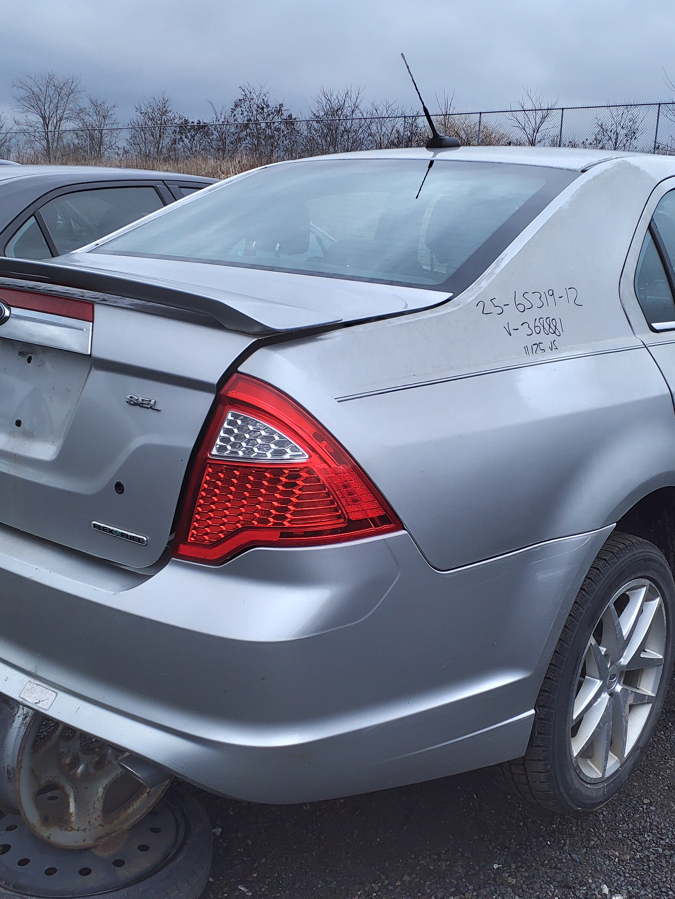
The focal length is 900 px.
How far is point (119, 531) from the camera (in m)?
1.435
